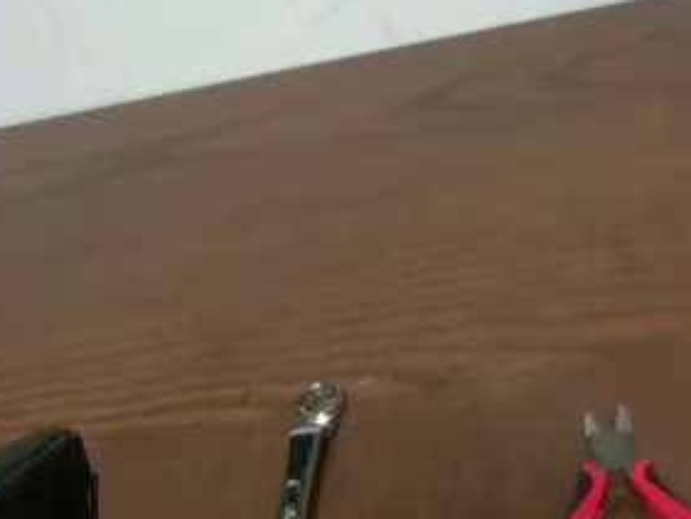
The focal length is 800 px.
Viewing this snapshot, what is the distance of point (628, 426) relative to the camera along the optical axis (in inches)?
11.21

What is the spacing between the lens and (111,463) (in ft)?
1.159

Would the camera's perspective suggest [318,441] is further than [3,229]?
No

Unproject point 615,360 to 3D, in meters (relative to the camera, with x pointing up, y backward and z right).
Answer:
(-0.041, -0.311, 0.108)

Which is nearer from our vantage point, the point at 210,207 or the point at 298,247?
the point at 298,247

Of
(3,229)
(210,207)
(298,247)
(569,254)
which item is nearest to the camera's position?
(569,254)

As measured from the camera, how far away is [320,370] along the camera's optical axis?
0.358m

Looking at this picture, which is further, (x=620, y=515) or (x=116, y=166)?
(x=116, y=166)

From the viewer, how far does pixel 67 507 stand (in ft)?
0.330

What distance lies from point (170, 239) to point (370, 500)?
0.231 metres

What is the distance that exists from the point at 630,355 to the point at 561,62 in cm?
27.0

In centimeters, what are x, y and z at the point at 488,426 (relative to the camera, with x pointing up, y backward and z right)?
(-6.4, -30.7, 5.5)

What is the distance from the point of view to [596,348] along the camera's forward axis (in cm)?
31.9

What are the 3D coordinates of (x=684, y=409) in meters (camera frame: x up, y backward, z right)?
(-0.056, -0.282, 0.125)

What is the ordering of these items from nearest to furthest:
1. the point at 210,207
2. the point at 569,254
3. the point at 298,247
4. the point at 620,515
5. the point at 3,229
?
the point at 620,515, the point at 569,254, the point at 298,247, the point at 210,207, the point at 3,229

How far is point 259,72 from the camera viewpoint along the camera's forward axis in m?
0.629

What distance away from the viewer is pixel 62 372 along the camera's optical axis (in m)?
0.411

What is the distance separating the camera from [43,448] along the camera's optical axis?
0.313 ft

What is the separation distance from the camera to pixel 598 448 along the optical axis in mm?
282

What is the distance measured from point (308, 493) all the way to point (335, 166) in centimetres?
23.4

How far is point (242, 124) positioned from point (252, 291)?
19.3 cm

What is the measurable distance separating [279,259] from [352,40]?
24.3 cm

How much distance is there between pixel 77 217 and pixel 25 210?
0.047m
